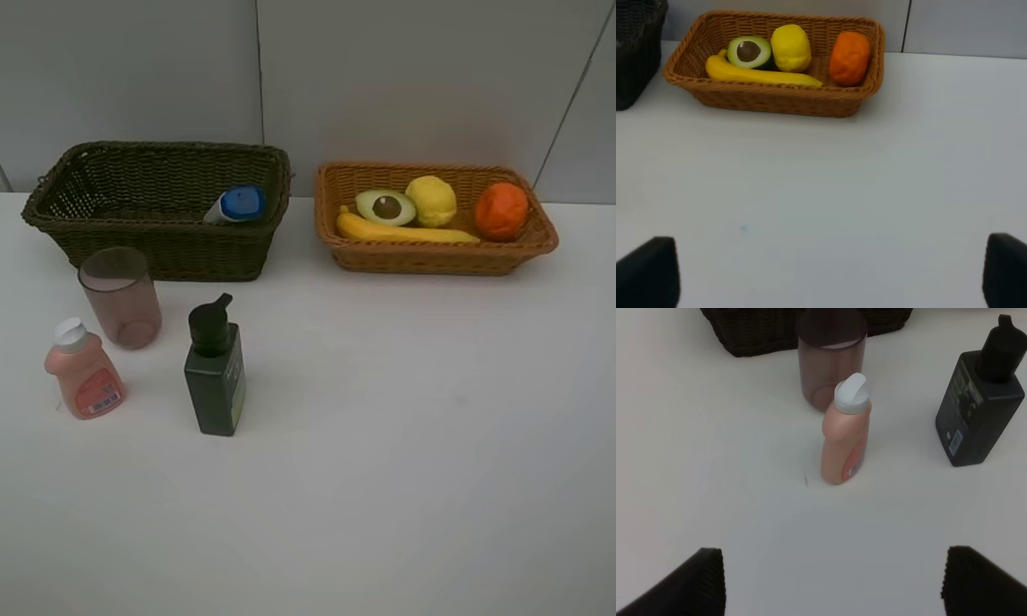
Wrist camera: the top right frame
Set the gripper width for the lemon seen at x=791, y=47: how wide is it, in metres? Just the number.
0.057
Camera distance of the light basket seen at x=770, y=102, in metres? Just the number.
0.538
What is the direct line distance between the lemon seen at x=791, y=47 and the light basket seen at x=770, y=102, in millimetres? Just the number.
87
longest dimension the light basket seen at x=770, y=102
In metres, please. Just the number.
0.294
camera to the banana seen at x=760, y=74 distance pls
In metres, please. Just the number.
0.548
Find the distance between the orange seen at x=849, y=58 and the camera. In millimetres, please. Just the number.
534
